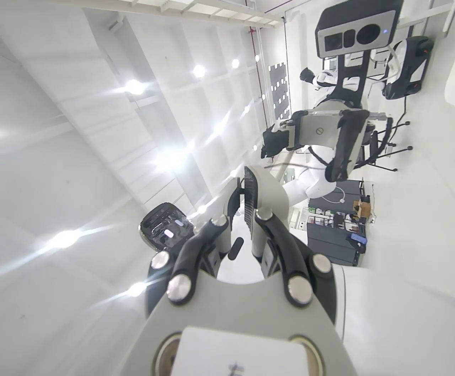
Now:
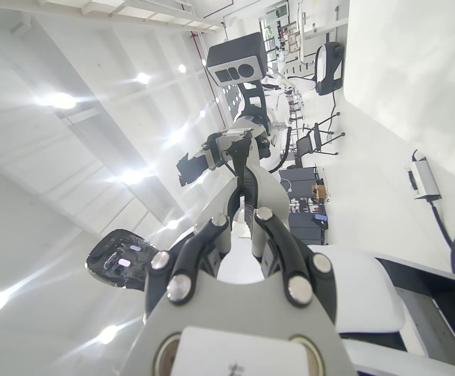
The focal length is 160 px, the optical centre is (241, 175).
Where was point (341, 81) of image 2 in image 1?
[420, 84]
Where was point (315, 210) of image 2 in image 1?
[353, 229]
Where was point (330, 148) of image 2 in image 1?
[388, 162]
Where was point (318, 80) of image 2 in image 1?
[389, 82]
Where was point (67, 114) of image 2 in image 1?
[135, 99]
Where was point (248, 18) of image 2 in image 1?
[311, 12]
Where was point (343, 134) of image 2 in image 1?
[410, 147]
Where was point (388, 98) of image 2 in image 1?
out of view
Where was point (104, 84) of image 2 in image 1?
[167, 75]
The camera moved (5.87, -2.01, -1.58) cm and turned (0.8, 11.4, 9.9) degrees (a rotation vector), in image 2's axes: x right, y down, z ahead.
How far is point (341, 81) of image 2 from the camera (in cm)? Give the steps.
Match in image 1: (420, 84)
Lens distortion: small
Corrected for the turn = (420, 84) rotated by (-0.8, -11.4, -9.9) degrees = (346, 79)
Shift in x = 346 - 341 = 5 px, too small to triangulate
Estimated depth ~ 252.3 cm
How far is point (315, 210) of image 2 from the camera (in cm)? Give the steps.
Match in image 1: (353, 229)
Lens distortion: small
Corrected for the turn = (353, 229) rotated by (-0.8, -11.4, -9.9) degrees = (318, 210)
Shift in x = 318 - 315 = 3 px, too small to triangulate
Estimated depth ~ 450.3 cm
